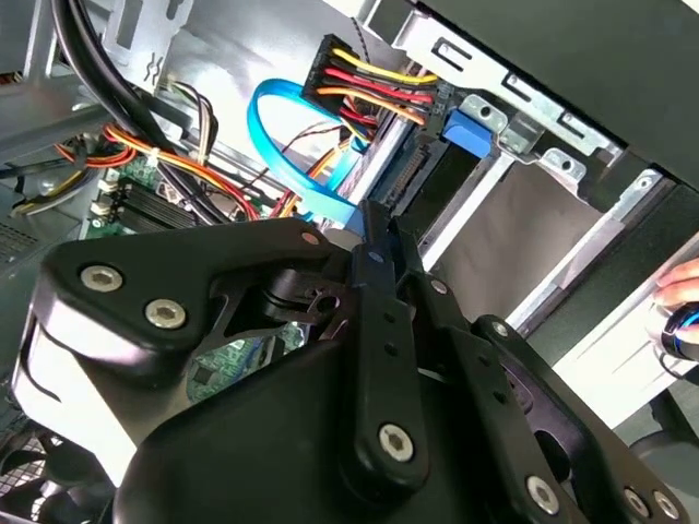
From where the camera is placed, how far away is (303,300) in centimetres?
11.1

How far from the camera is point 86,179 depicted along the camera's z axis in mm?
308

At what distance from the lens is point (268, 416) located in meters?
0.067

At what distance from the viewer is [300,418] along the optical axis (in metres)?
0.069

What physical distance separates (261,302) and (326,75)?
8.9cm

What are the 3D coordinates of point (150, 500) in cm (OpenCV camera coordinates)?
(-2.3, 2.9, 5.1)

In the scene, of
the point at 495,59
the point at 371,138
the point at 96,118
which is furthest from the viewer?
the point at 96,118

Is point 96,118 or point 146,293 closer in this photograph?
point 146,293

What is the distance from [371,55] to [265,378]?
255 mm

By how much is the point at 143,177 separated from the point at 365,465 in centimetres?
30.8

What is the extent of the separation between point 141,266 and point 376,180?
0.362 ft

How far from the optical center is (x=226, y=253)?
0.301 ft

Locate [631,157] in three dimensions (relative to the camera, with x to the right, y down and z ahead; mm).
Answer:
(92, -33, 140)

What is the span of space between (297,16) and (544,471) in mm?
283

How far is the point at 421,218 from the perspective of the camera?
0.563ft

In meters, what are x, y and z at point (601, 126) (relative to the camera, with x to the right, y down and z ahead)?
(0.081, -0.043, 0.137)

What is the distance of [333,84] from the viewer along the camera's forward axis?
149mm

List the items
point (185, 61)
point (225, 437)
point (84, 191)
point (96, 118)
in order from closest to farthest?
1. point (225, 437)
2. point (96, 118)
3. point (185, 61)
4. point (84, 191)

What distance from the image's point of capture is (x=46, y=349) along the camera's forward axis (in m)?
0.071

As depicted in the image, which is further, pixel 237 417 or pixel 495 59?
pixel 495 59

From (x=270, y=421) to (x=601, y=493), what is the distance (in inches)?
2.48

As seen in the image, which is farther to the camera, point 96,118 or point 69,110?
point 96,118

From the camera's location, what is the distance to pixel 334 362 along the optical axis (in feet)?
0.277
